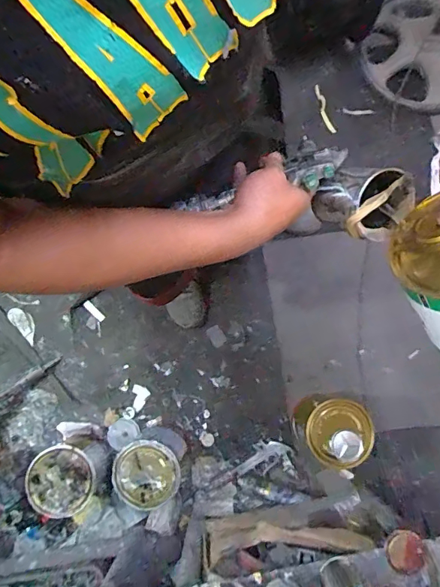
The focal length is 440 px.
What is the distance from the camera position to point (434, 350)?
4.236 ft

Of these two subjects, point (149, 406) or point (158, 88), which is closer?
point (158, 88)

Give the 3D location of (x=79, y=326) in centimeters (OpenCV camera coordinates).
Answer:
(-41.4, 9.6, 128.7)

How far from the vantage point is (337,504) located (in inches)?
43.14

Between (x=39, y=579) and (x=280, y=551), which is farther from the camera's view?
(x=39, y=579)

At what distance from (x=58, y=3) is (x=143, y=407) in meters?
1.17

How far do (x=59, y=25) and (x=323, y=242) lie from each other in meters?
1.22

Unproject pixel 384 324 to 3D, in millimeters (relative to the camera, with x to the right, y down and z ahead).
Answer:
(495, 94, 1315)

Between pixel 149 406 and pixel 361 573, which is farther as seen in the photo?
pixel 149 406

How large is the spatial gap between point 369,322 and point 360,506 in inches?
20.15

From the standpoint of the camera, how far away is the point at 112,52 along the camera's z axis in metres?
0.22

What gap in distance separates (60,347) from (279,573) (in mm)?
854

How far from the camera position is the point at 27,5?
0.19 m

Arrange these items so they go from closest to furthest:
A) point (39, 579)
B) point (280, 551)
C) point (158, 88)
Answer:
point (158, 88) < point (280, 551) < point (39, 579)

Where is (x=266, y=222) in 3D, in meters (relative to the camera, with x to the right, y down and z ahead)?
(0.048, -0.074, 0.453)

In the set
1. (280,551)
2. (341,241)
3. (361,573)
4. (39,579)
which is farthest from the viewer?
(341,241)

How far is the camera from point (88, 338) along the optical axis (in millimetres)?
1279

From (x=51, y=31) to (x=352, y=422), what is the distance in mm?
1054

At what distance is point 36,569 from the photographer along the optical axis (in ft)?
3.53

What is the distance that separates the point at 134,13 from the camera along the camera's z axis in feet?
0.74

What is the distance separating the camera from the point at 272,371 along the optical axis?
1.28 meters

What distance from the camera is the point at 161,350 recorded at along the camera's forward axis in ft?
4.21

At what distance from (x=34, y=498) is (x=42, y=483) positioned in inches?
1.38
